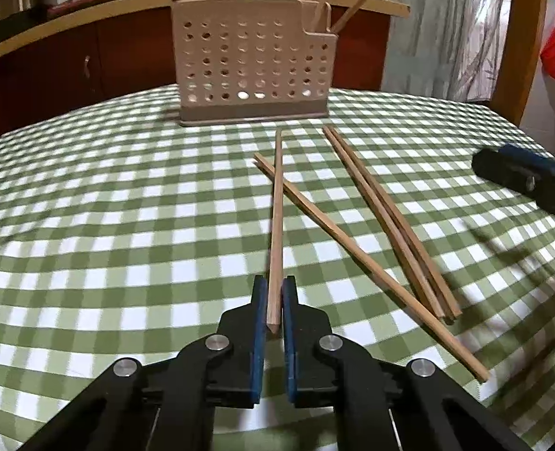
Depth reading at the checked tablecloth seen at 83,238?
17.6 centimeters.
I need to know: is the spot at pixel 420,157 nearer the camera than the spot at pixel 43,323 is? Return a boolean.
False
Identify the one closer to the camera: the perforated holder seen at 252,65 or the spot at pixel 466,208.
The spot at pixel 466,208.
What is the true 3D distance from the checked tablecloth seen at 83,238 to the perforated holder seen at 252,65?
23.7 centimeters.
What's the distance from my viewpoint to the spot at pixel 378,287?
16.2 centimeters.
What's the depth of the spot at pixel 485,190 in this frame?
24.9 centimeters.
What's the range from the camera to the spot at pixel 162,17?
51.1 centimeters.
